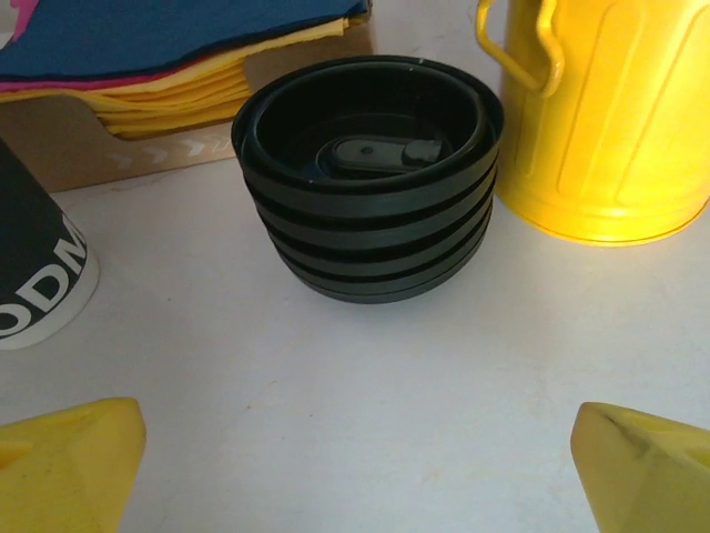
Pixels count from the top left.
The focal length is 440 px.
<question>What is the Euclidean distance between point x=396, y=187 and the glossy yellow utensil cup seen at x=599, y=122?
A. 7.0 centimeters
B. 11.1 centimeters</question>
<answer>A</answer>
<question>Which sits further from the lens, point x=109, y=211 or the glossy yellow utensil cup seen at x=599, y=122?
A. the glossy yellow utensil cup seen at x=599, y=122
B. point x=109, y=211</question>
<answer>B</answer>
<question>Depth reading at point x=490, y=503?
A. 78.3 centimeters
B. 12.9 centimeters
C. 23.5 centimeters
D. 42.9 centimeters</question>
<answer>B</answer>
